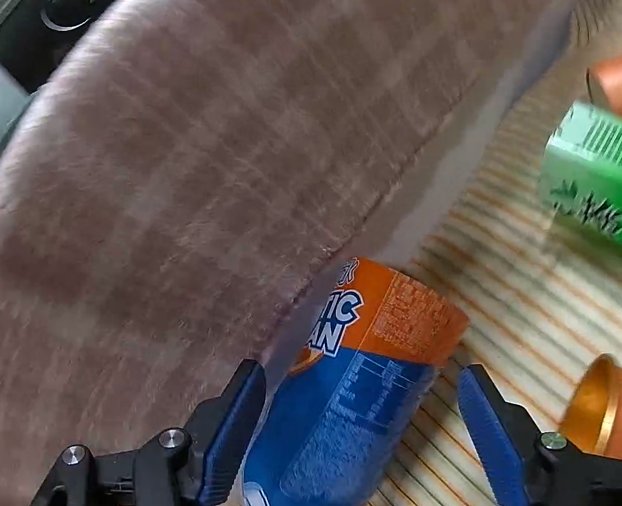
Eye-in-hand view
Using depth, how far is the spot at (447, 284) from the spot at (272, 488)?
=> They're about 14.2cm apart.
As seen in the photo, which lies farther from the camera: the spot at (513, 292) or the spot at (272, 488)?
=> The spot at (513, 292) is more distant.
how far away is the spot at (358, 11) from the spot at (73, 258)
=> About 14.9cm, straight-line.
